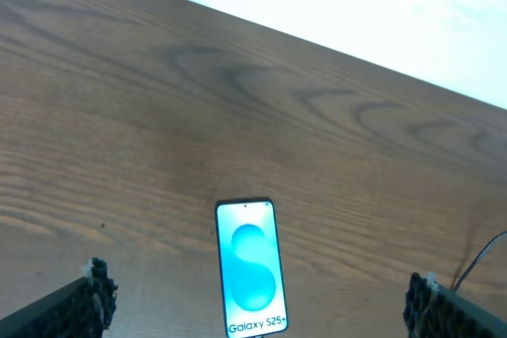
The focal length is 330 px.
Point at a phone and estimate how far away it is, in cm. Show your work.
Location: (254, 300)
Endpoints: (245, 198), (257, 335)
Apparent span = sqrt((257 - 245)**2 + (335 - 198)**2) = 138 px
Physical span ~ 16.2 cm
Depth = focal length * physical span / apparent span = 330 * 16.2 / 138 = 38.7 cm
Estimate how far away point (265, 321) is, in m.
0.381
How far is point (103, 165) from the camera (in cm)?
37.8
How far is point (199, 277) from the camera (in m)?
0.379
